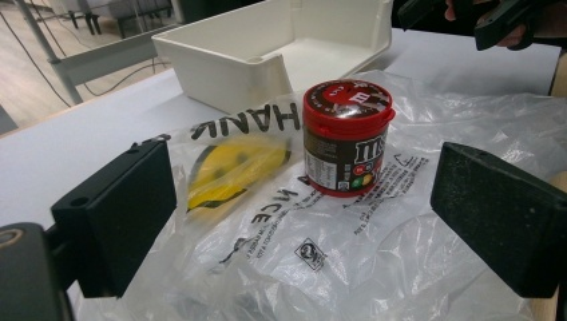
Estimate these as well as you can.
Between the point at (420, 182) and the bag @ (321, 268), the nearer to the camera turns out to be the bag @ (321, 268).
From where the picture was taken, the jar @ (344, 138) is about 19.8 cm away.
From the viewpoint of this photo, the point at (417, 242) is 13.8 cm away.
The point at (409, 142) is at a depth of 27.0 cm.
